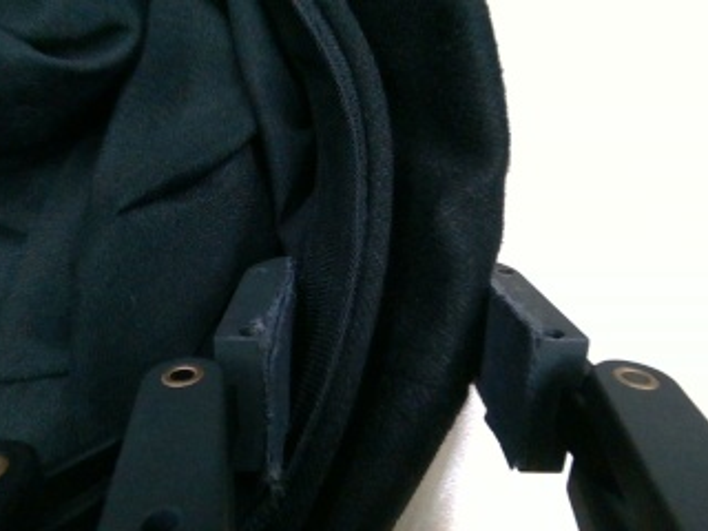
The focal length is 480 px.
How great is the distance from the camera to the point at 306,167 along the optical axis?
0.103 meters

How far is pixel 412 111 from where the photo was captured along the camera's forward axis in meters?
0.089

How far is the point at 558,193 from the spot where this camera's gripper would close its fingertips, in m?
0.067

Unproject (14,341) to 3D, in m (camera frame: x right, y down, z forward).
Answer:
(-0.083, 0.019, 0.113)

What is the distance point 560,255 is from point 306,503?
0.096m

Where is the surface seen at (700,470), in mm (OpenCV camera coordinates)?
(37, 22, 52)

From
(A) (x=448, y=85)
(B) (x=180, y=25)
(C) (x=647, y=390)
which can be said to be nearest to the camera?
(C) (x=647, y=390)

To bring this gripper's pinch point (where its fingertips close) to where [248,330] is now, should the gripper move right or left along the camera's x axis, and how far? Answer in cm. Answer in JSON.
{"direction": "left", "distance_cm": 2.1}

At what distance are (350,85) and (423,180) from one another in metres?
0.022

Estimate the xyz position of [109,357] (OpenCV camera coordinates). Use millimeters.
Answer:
(-52, 19, 99)

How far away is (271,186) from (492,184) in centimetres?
4.6

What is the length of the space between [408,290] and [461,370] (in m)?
0.017

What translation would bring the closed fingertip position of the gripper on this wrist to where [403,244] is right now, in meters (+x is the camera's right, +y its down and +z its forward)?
(0.004, -0.011, -0.023)

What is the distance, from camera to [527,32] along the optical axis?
153 millimetres

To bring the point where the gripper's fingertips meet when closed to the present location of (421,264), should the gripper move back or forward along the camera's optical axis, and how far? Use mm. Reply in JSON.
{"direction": "back", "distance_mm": 25}

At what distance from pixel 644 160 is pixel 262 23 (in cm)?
11.5

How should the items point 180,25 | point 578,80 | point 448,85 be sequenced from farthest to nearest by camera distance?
1. point 578,80
2. point 180,25
3. point 448,85

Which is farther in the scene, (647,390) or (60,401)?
(60,401)

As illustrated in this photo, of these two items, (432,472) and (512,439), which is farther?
(432,472)

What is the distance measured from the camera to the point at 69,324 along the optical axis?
11.3cm

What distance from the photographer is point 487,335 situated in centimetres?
8.6

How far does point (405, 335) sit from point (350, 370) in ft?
0.041

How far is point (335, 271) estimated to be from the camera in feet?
0.287

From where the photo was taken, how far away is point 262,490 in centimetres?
7.7

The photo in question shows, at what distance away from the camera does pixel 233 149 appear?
0.101 metres

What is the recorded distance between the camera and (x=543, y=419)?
0.072 metres

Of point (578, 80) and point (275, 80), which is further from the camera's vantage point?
point (578, 80)
